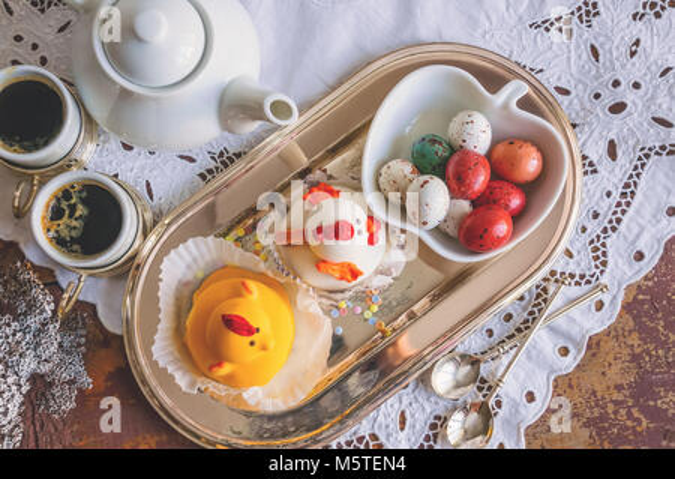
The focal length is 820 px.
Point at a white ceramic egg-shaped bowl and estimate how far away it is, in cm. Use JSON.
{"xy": [434, 117], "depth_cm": 50.4}
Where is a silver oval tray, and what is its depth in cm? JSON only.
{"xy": [425, 278], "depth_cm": 51.0}
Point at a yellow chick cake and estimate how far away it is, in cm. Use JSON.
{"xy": [240, 328], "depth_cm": 45.2}
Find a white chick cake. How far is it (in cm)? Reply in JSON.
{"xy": [336, 244], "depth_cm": 45.5}
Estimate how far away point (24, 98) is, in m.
0.480
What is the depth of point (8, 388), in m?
0.509
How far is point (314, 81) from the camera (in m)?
0.516
